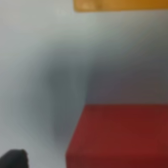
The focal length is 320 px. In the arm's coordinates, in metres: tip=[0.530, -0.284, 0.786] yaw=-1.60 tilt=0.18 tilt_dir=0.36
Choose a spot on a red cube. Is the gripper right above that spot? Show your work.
Red cube: at (126, 154)
Spot straight below the gripper: (128, 160)
Error right in the picture ≈ 0.000 m
Error up in the picture ≈ 0.013 m
Picture right, in the arm's axes = (cos(yaw), sin(yaw)) = (cos(-1.60), sin(-1.60)) = (-0.029, -1.000)
Picture up, in the arm's axes = (-sin(yaw), cos(yaw)) = (1.000, -0.029)
Move = error right * picture right + error up * picture up = 0.000 * (-0.029, -1.000) + 0.013 * (1.000, -0.029) = (0.013, 0.000) m
New position = tip + move = (0.530, -0.284) + (0.013, 0.000) = (0.543, -0.284) m
Distance to move = sqrt(0.013^2 + 0.000^2) = 0.013 m
Lined up (within 0.02 m)? 0.013 < 0.02, so yes
